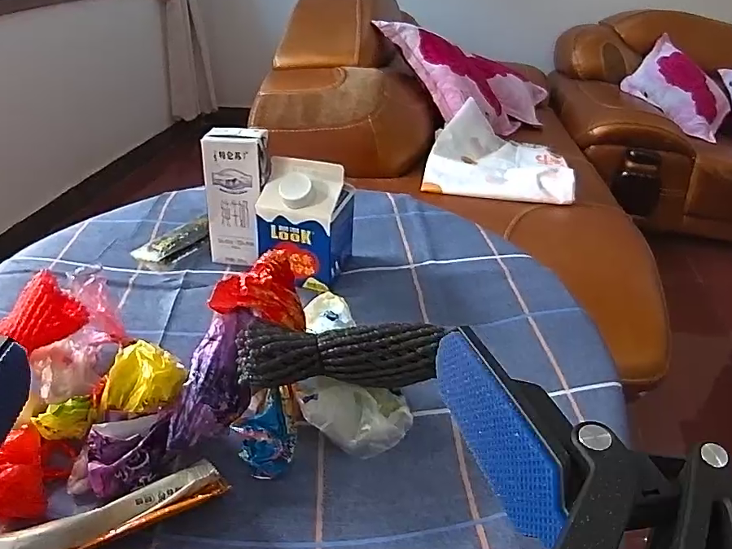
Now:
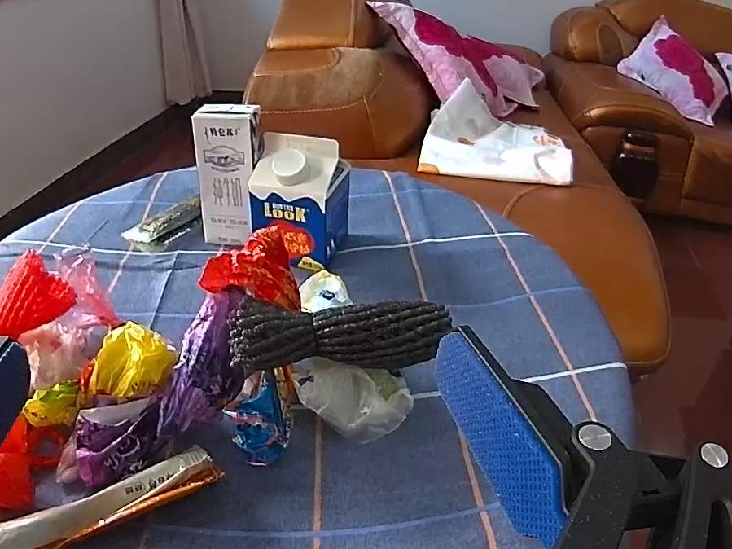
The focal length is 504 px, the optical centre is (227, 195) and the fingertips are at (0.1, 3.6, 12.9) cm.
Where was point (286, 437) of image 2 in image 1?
[290, 452]
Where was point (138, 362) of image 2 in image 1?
[149, 379]
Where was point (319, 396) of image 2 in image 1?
[323, 413]
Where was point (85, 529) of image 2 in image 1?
[96, 538]
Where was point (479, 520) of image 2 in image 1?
[475, 533]
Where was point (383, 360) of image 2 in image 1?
[384, 380]
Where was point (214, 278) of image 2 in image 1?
[223, 299]
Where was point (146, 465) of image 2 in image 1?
[155, 478]
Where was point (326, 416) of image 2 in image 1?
[329, 432]
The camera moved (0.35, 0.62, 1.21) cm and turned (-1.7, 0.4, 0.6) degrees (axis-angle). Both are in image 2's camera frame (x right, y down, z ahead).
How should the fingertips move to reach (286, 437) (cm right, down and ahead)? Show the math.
In image 1: (290, 452)
Lens distortion: too large to triangulate
Estimated depth ≈ 27.1 cm
Right of the camera ≈ 3.4 cm
Down from the camera ≈ 14.2 cm
From the fingertips = (right, down, depth) − fingertips = (3.4, 14.2, 27.1) − (0.1, 3.6, 12.9) = (3.3, 10.6, 14.2) cm
If I closed now, would that point be between the fingertips? no
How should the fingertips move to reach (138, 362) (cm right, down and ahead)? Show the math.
In image 1: (149, 379)
Lens distortion: small
Without the rotation = (149, 379) rotated by (1.7, -0.4, -0.6) degrees = (148, 363)
Disparity in x = 148 − 138 = 10 px
Pixels from centre = 148 − 227 = -79 px
Depth = (focal length × move right − pixels from centre × move ahead) / disparity = (504 × 0.35 − (-79) × 1.21) / 10 = (176.4 − (-95.59)) / 10 = 271.99 / 10 = 27.2 cm
Right of the camera ≈ -5.1 cm
Down from the camera ≈ 9.5 cm
From the fingertips = (right, down, depth) − fingertips = (-5.1, 9.5, 27.2) − (0.1, 3.6, 12.9) = (-5.2, 5.9, 14.3) cm
If I closed now, would that point be between the fingertips? no
